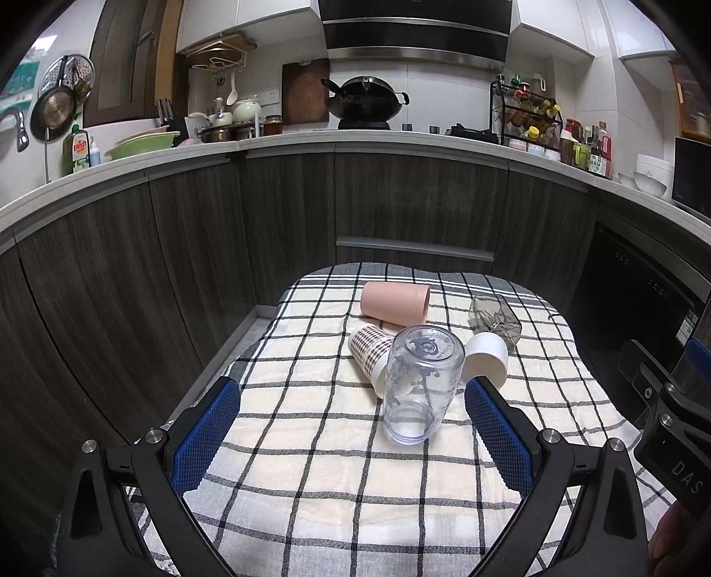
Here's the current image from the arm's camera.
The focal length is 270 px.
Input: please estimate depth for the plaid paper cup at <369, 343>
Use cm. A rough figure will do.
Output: 34 centimeters.
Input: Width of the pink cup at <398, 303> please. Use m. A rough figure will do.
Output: 0.07 meters.
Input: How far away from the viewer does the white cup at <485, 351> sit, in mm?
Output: 302 millimeters.
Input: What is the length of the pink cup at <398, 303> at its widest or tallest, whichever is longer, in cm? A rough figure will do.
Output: 11 centimeters.
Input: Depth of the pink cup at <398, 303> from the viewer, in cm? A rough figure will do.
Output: 42 centimeters.
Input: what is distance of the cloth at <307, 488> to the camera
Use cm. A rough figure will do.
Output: 22 centimeters.
